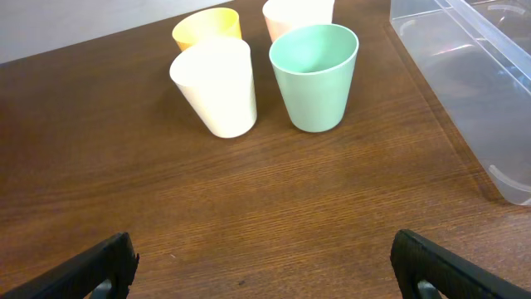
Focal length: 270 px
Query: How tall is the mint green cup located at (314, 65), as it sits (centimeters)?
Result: It stands 8.4 cm high.
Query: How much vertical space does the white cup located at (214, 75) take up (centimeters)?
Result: It's 8.4 cm tall.
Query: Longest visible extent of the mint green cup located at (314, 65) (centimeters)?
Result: Maybe 10.1 cm.
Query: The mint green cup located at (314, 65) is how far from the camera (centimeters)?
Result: 28.1 cm.
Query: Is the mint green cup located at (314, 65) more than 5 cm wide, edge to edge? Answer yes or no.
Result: Yes.
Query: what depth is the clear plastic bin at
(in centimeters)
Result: I'd say 20.0 cm.
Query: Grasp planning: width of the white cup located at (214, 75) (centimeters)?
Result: Maybe 6.7 cm.
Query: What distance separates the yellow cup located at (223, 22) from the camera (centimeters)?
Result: The depth is 32.2 cm.
